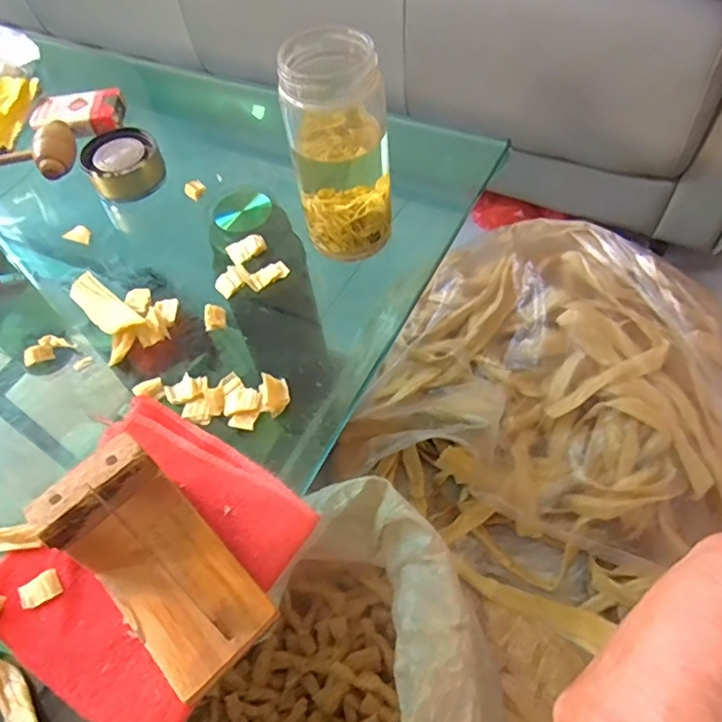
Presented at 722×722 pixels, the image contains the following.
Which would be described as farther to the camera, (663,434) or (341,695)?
(663,434)

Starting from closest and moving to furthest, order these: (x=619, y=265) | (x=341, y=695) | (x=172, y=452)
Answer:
(x=172, y=452)
(x=341, y=695)
(x=619, y=265)

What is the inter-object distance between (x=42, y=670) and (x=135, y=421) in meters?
0.148

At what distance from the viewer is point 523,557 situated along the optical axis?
73.5cm

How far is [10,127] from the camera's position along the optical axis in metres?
0.577

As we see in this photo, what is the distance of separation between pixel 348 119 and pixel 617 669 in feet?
1.105

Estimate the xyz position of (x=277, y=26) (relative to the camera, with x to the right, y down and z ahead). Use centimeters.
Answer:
(-13.4, -54.0, 93.9)

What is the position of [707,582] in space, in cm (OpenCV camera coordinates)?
(14.3, 9.2, 24.1)

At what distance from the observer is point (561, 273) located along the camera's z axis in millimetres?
818

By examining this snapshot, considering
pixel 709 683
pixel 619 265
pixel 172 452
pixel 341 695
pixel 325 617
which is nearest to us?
pixel 709 683

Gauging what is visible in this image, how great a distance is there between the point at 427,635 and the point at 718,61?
0.671m

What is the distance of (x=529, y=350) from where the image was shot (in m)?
0.735

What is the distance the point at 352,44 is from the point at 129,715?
403 millimetres

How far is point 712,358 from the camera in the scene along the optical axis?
747mm

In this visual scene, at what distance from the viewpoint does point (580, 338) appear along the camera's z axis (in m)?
0.732

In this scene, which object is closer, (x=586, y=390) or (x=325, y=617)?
(x=325, y=617)

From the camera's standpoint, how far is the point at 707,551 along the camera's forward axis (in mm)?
255

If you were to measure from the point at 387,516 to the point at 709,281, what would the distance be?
0.822 meters

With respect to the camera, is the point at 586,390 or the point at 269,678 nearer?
the point at 269,678

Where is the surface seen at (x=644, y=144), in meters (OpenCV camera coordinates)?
(0.383, -0.292, 0.787)

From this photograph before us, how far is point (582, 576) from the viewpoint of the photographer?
0.715 m

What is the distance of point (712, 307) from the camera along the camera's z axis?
2.634ft

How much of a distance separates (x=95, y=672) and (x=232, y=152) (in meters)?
0.590
